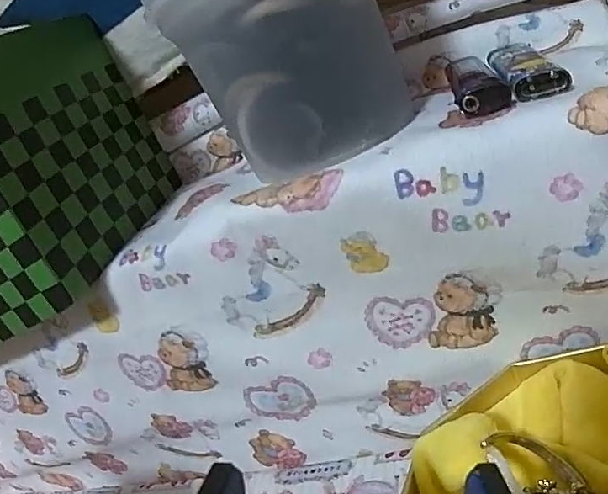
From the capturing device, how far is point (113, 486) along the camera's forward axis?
1.046ft

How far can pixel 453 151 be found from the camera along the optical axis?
0.557 feet

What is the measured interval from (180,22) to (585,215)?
16.7cm

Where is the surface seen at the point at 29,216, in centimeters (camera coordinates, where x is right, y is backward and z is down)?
(-12.1, -20.5, -1.8)

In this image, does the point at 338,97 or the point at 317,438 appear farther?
the point at 317,438

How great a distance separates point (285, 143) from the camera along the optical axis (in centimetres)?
20.6

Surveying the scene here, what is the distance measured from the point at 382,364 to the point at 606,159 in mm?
128

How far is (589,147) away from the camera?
15.1 cm

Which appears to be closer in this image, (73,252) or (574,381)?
(574,381)

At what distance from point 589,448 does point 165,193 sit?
26.3 centimetres

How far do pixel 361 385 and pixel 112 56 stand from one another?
0.793ft

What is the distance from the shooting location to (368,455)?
247 millimetres

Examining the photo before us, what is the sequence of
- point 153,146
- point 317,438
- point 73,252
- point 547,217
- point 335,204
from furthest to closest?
point 153,146, point 317,438, point 73,252, point 335,204, point 547,217

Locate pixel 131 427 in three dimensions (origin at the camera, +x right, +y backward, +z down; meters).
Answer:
(-0.103, -0.276, 0.101)

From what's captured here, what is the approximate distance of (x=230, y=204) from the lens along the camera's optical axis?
209 millimetres

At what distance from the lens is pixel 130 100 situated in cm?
29.8

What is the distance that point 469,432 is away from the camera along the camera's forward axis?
0.177 metres

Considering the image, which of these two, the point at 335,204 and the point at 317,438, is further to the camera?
the point at 317,438

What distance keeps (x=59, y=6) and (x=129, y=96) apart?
3.10 inches

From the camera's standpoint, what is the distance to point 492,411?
0.637ft

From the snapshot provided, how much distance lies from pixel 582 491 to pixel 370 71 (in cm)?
17.8

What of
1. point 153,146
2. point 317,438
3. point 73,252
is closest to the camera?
point 73,252

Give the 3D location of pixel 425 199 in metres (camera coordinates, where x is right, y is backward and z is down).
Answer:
(0.041, -0.174, -0.017)
